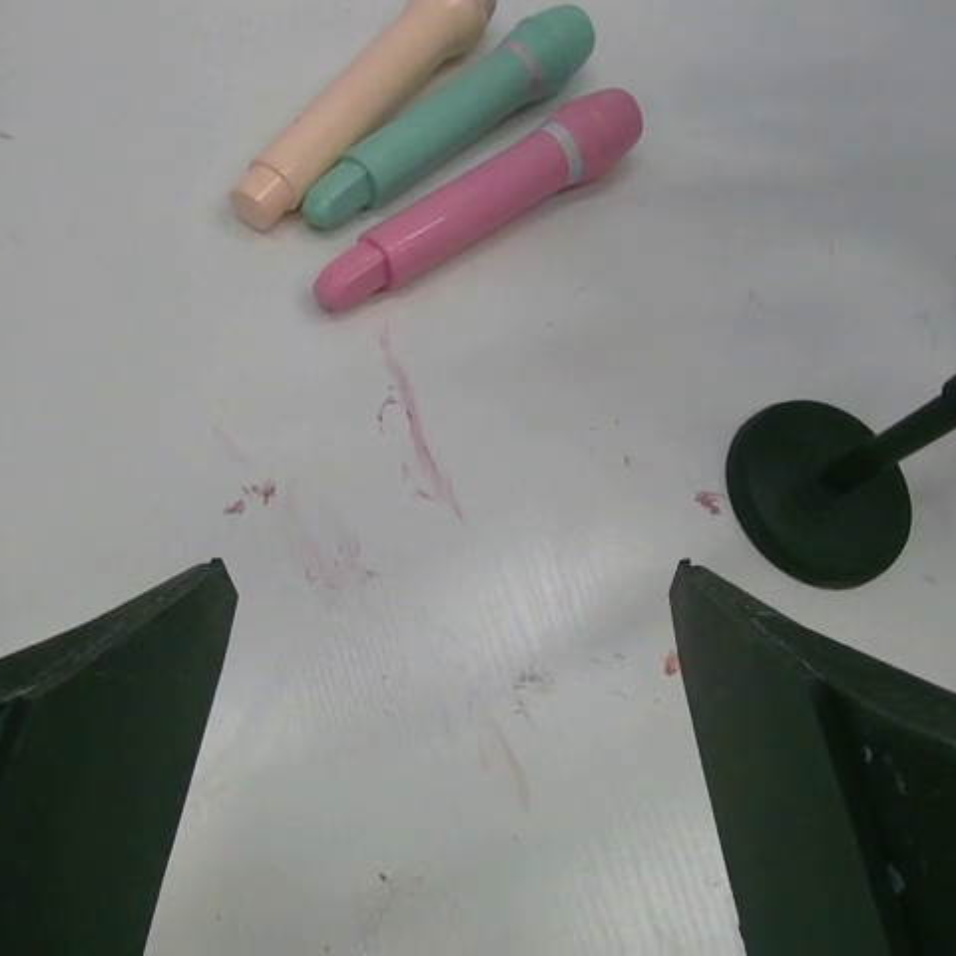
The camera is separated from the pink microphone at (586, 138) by 44.9 cm.
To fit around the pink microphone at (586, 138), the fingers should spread 3.4 cm.
